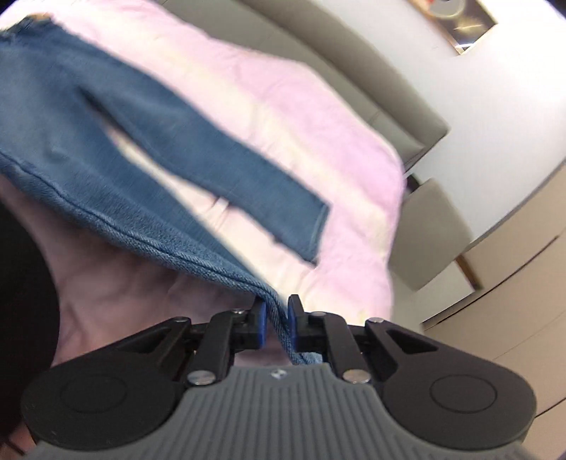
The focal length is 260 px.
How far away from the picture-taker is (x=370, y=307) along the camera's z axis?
0.43 metres

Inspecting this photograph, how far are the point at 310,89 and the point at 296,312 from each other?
3.265 feet

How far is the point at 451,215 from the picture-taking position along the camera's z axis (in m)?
0.99

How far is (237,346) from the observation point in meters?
0.09

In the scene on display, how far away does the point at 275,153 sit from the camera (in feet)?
1.86

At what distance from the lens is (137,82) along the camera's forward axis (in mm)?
388

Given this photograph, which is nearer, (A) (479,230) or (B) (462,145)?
(B) (462,145)

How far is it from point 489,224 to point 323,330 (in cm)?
187.8

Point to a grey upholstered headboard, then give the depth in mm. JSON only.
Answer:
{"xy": [354, 60], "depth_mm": 1016}

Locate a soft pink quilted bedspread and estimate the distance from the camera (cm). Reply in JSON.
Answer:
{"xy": [318, 117], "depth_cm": 83.5}

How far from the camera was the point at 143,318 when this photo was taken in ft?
0.63

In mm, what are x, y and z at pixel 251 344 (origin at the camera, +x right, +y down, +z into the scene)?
(-11, 37, 86)

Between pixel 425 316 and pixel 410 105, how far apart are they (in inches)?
47.50

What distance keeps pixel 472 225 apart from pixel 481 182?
0.995ft

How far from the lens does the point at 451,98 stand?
3.448 feet

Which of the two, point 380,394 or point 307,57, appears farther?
point 307,57

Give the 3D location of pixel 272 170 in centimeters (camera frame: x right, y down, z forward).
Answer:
(-1.9, -13.1, 50.0)

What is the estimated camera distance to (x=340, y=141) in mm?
831

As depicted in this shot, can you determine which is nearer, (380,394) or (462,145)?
(380,394)
